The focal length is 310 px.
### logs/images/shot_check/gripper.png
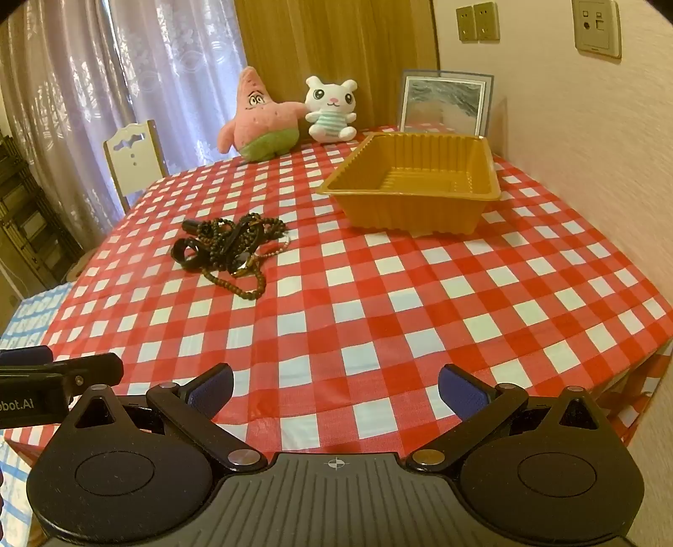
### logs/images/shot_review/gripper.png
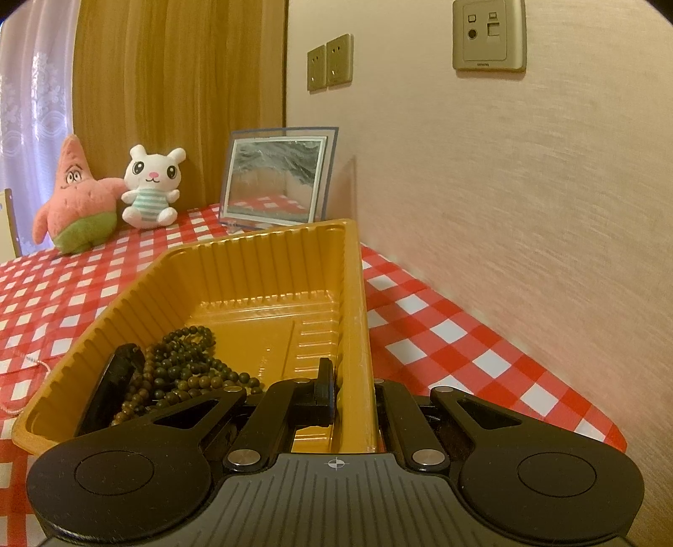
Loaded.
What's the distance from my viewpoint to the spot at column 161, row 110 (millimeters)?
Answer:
512
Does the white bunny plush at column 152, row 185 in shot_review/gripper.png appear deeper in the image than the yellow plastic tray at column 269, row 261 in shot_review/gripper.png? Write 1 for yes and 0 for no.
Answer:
1
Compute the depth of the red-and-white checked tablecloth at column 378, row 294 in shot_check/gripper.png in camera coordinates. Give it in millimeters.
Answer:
299
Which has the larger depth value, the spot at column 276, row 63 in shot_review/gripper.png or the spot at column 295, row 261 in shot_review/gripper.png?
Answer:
spot at column 276, row 63 in shot_review/gripper.png
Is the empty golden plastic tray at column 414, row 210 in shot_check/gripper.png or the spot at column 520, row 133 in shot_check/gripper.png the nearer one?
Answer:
empty golden plastic tray at column 414, row 210 in shot_check/gripper.png
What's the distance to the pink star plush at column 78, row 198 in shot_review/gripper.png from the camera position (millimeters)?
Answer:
418
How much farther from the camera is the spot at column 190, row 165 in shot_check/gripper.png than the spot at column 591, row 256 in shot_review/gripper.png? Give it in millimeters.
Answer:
1324
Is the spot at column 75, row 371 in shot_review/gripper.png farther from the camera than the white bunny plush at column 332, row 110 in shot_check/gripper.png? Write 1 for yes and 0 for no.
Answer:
0
